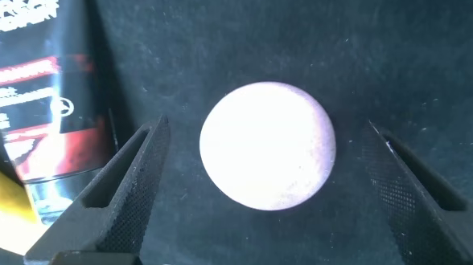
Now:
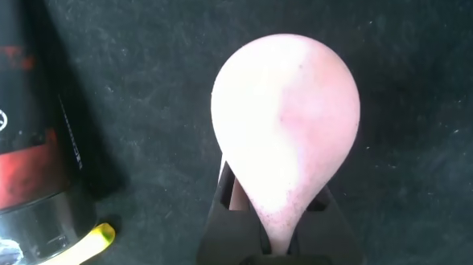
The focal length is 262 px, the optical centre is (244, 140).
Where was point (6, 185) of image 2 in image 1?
[67, 156]
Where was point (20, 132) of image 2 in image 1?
[80, 117]
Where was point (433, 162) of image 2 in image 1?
hidden
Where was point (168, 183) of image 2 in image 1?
[185, 168]
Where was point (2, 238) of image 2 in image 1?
[61, 196]
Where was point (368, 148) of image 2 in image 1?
[350, 141]
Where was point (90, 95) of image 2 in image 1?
[129, 93]
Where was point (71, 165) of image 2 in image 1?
[111, 147]
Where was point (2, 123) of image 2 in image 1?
[68, 109]
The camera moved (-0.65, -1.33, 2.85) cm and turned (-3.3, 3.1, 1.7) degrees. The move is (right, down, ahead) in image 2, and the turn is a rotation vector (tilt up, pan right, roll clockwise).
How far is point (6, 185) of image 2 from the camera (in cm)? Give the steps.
Same point in image 1: (67, 156)
Lens distortion: small
With the camera's turn undone = (67, 156) rotated by (3.3, -3.1, -1.7) degrees = (46, 147)
Disparity in x = 46 − 6 = 40 px
Pixels from centre = 46 − 244 = -198 px
Depth = (focal length × move right − pixels from centre × move ahead) ÷ disparity = (262 × (-0.65) − (-198) × 2.85) ÷ 40 = (-170.3 − (-564.3)) ÷ 40 = 394 ÷ 40 = 9.8 cm
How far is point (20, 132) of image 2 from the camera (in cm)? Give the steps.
Same point in image 1: (80, 117)
Lens distortion: small
With the camera's turn undone = (80, 117) rotated by (3.3, -3.1, -1.7) degrees = (58, 106)
Disparity in x = 58 − 20 = 38 px
Pixels from centre = 58 − 244 = -186 px
Depth = (focal length × move right − pixels from centre × move ahead) ÷ disparity = (262 × (-0.65) − (-186) × 2.85) ÷ 38 = (-170.3 − (-530.1)) ÷ 38 = 359.8 ÷ 38 = 9.5 cm
